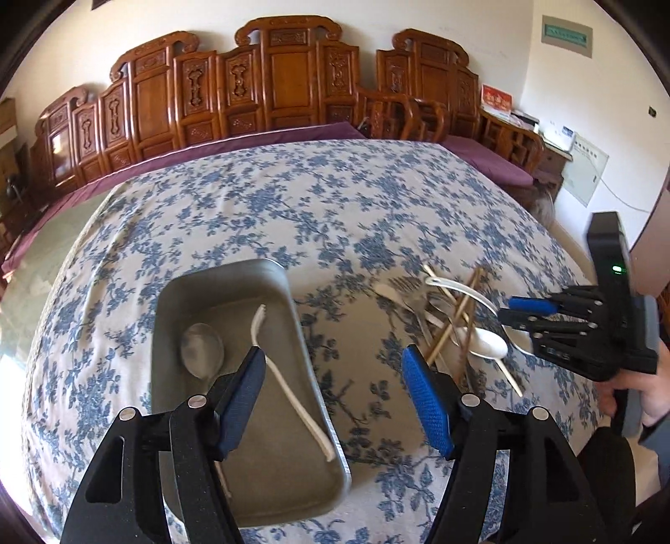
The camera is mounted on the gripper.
[request] Seen from the camera, which is farther off, pixel (337,179) or pixel (225,155)?
[reply] Pixel (225,155).
[request] Seen from the camera, which is farther off, pixel (371,144) or pixel (426,209)?
[reply] Pixel (371,144).
[request] Seen from the camera, which is farther off, pixel (469,258) or pixel (189,390)?
[reply] Pixel (469,258).
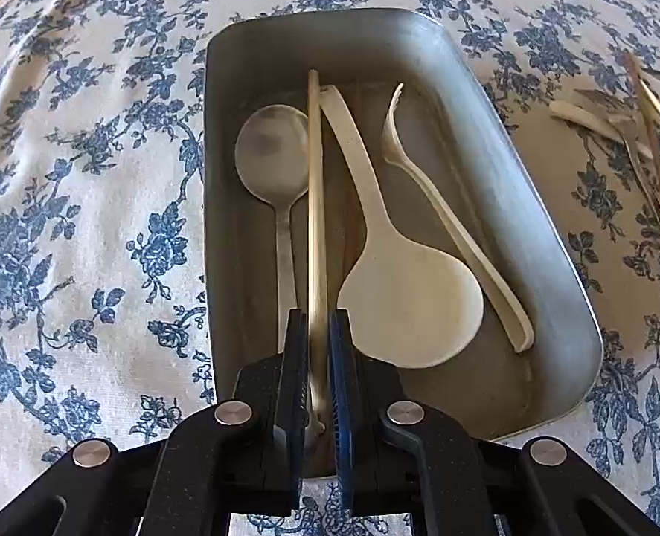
[request] Seen from the camera, which is farther off, pixel (66,169) or pixel (407,466)?
[reply] Pixel (66,169).
[request] Seen from the camera, which is farther off, pixel (185,206) or pixel (506,79)?
[reply] Pixel (506,79).
[request] Seen from the camera, which is farther off, pixel (89,303) or pixel (546,223)?
[reply] Pixel (89,303).
